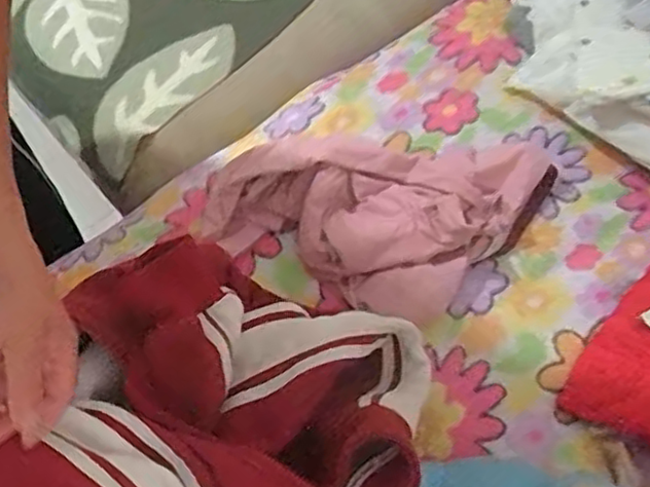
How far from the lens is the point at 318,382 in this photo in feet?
1.850

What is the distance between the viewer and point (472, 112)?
2.587 feet

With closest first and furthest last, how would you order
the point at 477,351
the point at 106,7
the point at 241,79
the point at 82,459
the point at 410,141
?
the point at 82,459 < the point at 477,351 < the point at 410,141 < the point at 106,7 < the point at 241,79

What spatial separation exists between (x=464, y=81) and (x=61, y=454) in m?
0.580

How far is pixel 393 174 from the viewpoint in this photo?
0.668 meters

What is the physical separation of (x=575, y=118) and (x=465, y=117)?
4.16 inches

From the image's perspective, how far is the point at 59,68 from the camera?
825mm

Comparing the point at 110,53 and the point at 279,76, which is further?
the point at 279,76

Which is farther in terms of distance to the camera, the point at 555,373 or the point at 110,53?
the point at 110,53

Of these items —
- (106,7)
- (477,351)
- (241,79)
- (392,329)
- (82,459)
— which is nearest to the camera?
(82,459)

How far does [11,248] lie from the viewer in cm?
38.9

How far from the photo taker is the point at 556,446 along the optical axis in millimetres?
608

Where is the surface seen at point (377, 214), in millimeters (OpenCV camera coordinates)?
(46, -25, 667)

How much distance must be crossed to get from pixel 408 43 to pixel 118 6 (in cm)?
34.0

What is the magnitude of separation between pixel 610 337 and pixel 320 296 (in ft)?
0.844

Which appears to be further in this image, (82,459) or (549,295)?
(549,295)

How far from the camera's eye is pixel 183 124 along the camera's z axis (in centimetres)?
81.3

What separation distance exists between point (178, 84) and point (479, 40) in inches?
13.28

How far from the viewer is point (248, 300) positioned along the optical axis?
593mm

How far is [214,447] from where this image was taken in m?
0.495

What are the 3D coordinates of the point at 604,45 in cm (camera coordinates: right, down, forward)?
(26.3, -18.7, 73.9)

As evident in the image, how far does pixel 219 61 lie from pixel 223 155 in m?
0.134

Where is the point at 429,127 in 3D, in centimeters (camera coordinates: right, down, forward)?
(10.4, -11.8, 76.6)
